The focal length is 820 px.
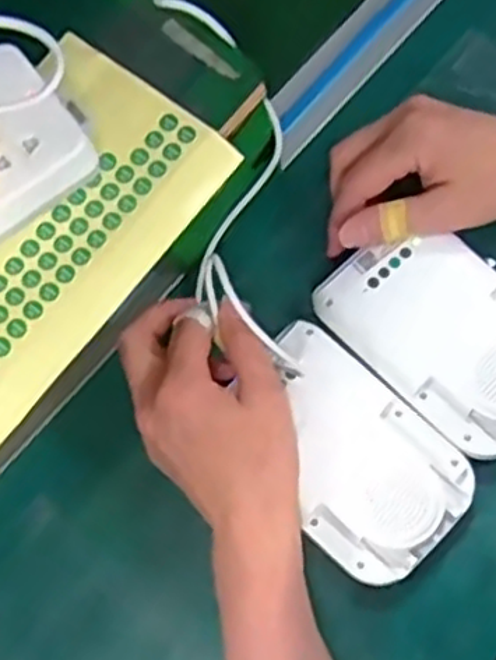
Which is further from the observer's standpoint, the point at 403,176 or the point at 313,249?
the point at 313,249

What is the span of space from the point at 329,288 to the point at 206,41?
0.148m

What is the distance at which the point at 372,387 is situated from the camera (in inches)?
19.07

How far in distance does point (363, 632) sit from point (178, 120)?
0.979 feet

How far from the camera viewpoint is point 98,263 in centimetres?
43.8

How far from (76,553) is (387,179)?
0.956 ft

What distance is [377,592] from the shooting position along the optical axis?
451 millimetres

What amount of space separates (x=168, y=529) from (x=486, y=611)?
0.633 ft

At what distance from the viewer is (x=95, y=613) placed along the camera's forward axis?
0.486 metres

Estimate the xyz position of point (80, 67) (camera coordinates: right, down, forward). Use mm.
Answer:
(-84, -134, 469)

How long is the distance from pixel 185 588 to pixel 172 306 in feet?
0.544

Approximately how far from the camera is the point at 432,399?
1.555 ft

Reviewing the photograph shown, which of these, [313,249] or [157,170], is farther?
[313,249]

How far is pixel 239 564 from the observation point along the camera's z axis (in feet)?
1.381

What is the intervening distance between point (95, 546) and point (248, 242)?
0.209m

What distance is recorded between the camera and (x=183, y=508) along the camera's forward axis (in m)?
0.483

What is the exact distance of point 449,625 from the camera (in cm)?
44.2

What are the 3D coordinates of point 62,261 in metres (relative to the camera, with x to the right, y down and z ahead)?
(-0.091, -0.032, 0.439)

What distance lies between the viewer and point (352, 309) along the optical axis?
49.6 cm

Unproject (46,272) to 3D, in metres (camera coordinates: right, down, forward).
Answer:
(-0.099, -0.026, 0.439)
